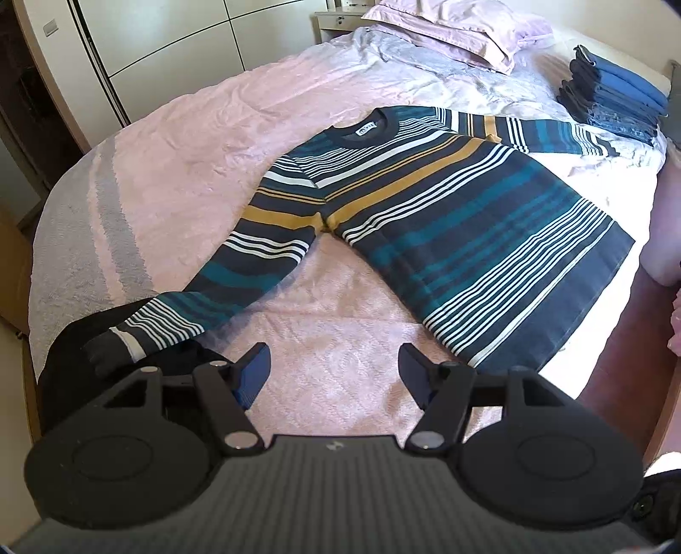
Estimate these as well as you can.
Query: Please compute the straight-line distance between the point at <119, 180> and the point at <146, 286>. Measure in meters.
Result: Going straight from the point at <119, 180> to the point at <146, 286> covers 0.449 meters.
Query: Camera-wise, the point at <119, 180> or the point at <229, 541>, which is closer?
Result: Weighing the point at <119, 180> against the point at <229, 541> for camera distance, the nearer is the point at <229, 541>.
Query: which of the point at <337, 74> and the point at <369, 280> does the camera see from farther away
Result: Of the point at <337, 74> and the point at <369, 280>, the camera is farther from the point at <337, 74>.
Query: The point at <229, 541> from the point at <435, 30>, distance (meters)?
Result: A straight line from the point at <229, 541> to the point at <435, 30> would be 1.395 meters long.
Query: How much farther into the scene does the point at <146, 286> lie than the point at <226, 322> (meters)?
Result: Subtracting the depth of the point at <226, 322> from that of the point at <146, 286> gives 0.078 meters.
